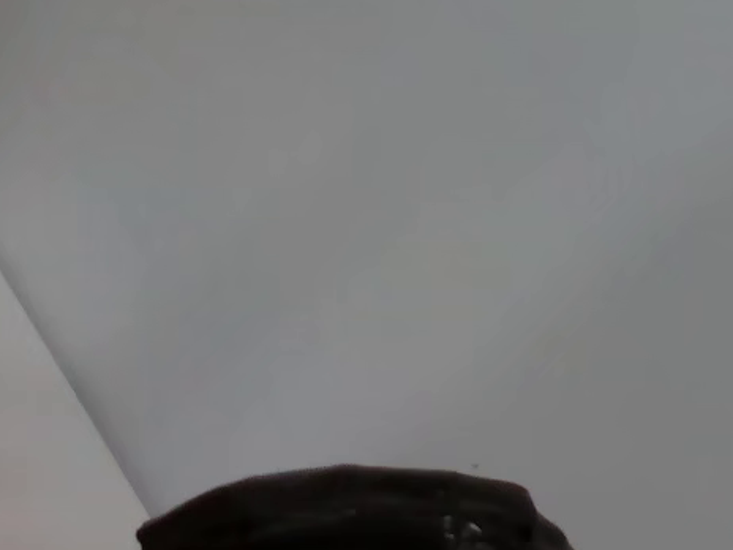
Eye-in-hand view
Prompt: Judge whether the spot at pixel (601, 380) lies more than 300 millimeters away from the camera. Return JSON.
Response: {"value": true}

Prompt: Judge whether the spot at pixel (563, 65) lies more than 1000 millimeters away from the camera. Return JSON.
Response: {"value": false}

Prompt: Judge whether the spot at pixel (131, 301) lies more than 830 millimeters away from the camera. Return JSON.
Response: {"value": false}

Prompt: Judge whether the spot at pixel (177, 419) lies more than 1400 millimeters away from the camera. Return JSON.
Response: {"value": false}

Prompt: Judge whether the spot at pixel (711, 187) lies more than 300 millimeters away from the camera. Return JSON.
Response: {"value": true}

